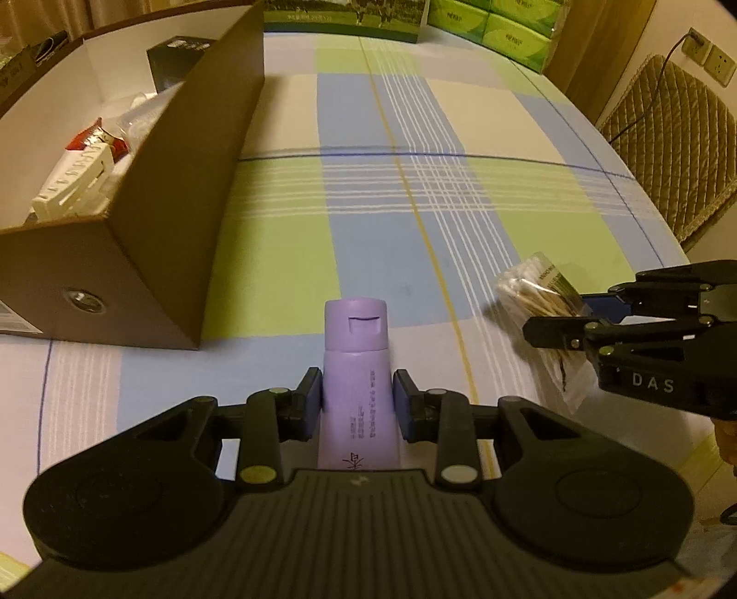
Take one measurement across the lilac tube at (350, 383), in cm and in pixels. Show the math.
Physical size ≈ 2.8 cm
Edge pixels: (323, 383), (391, 383)
Size in the image = 391 − 323 = 68 px
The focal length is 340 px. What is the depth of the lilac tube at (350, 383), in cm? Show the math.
Depth = focal length × physical size ÷ size in the image = 340 × 2.8 ÷ 68 = 14.0 cm
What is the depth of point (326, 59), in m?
0.393
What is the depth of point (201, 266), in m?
0.192
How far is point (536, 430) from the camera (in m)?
0.077
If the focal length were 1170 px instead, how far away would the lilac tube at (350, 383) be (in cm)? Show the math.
Depth = focal length × physical size ÷ size in the image = 1170 × 2.8 ÷ 68 = 48.2 cm
